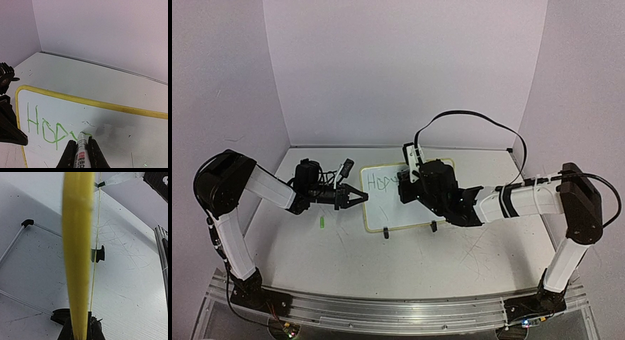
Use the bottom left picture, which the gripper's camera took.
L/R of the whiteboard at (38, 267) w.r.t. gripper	left
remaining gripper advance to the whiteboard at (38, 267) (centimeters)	14.8
